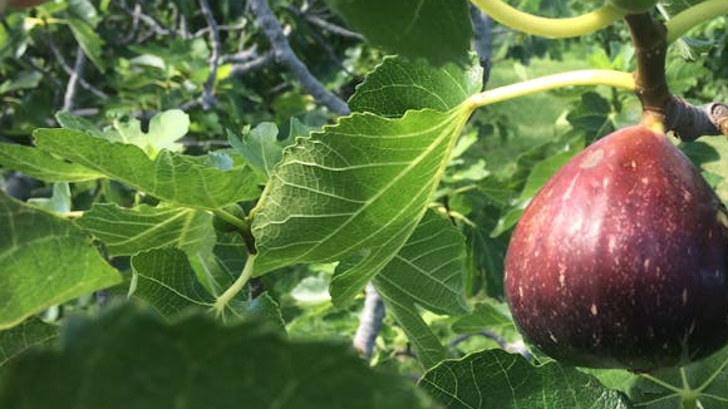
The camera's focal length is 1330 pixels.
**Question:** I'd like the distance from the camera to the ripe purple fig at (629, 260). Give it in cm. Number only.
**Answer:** 26.7

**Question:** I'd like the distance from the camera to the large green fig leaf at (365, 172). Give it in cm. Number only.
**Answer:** 30.5

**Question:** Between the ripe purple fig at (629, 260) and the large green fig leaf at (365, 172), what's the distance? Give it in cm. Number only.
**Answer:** 7.0

